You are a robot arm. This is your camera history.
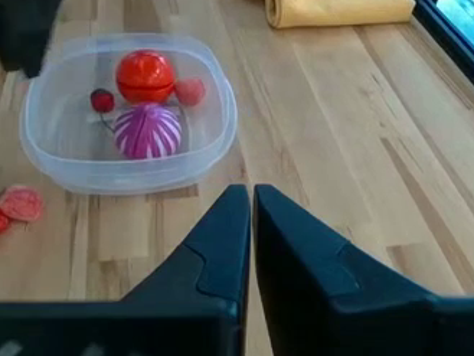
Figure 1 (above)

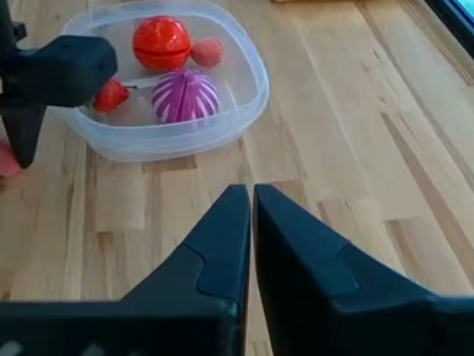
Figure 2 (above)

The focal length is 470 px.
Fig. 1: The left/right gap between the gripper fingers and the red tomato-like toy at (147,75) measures 0.068 metres left.
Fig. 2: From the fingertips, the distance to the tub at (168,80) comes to 0.293 metres.
